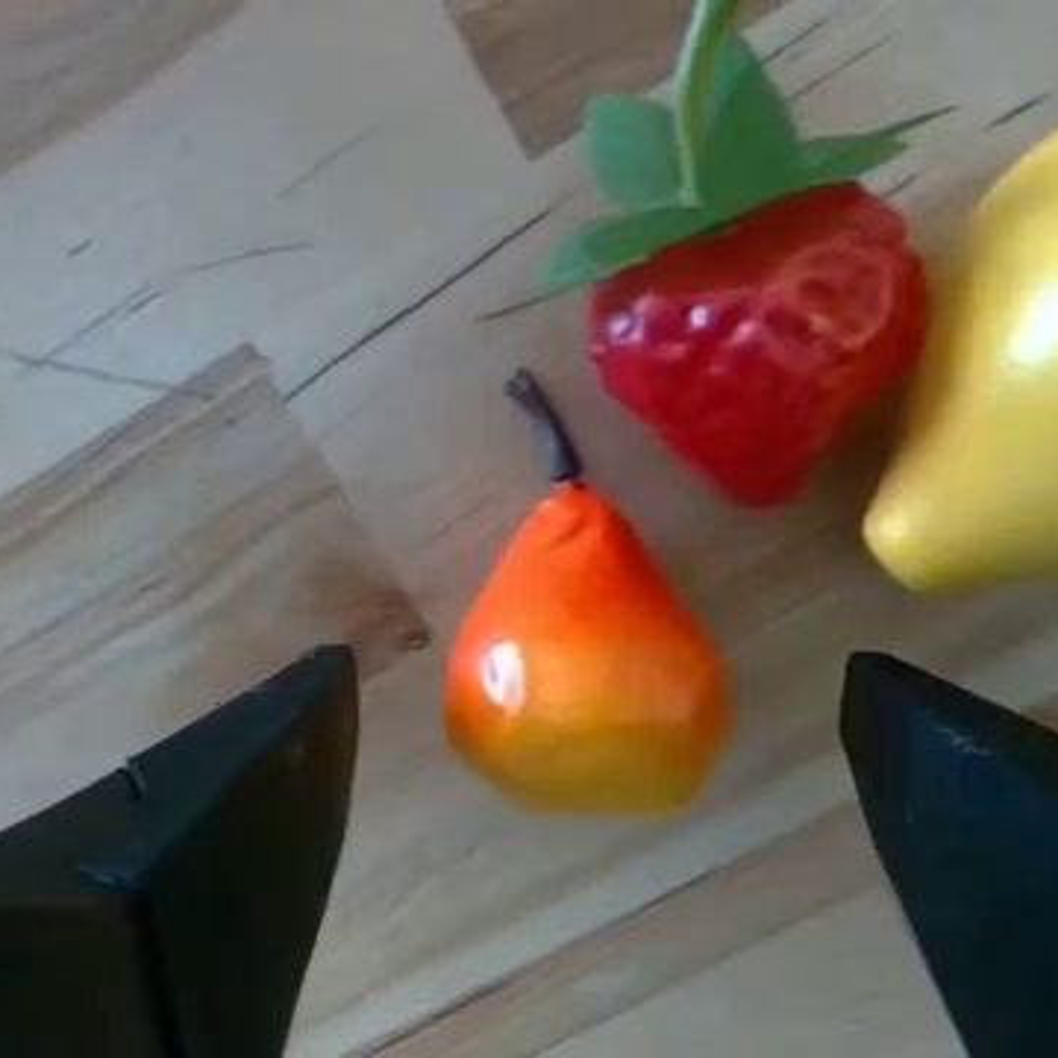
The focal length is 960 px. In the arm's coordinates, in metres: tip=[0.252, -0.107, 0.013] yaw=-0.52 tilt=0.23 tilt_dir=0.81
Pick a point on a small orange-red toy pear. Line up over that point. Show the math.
Small orange-red toy pear: at (583, 700)
Where the gripper would land: (596, 701)
Offset right in the image: about -0.002 m
Offset up in the image: about 0.004 m
Image right, in the arm's axes = (cos(yaw), sin(yaw)) = (cos(-0.52), sin(-0.52)) = (0.868, -0.497)
Image up, in the arm's axes = (-sin(yaw), cos(yaw)) = (0.497, 0.868)
Move = offset right * image right + offset up * image up = -0.002 * (0.868, -0.497) + 0.004 * (0.497, 0.868) = (0.000, 0.004) m
New position = tip + move = (0.252, -0.107) + (0.000, 0.004) = (0.252, -0.103) m
Distance to move = sqrt(0.000^2 + 0.004^2) = 0.004 m
Already lined up (within 0.02 m)? 0.004 < 0.02, so yes
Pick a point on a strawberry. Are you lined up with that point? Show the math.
Strawberry: at (753, 274)
Where the gripper would land: (596, 701)
Offset right in the image: about 0.011 m
Offset up in the image: about 0.044 m
Image right, in the arm's axes = (cos(yaw), sin(yaw)) = (cos(-0.52), sin(-0.52)) = (0.868, -0.497)
Image up, in the arm's axes = (-sin(yaw), cos(yaw)) = (0.497, 0.868)
Move = offset right * image right + offset up * image up = 0.011 * (0.868, -0.497) + 0.044 * (0.497, 0.868) = (0.031, 0.033) m
New position = tip + move = (0.252, -0.107) + (0.031, 0.033) = (0.283, -0.074) m
Distance to move = sqrt(0.031^2 + 0.033^2) = 0.045 m
Lined up (within 0.02 m)? 0.045 >= 0.02, so no
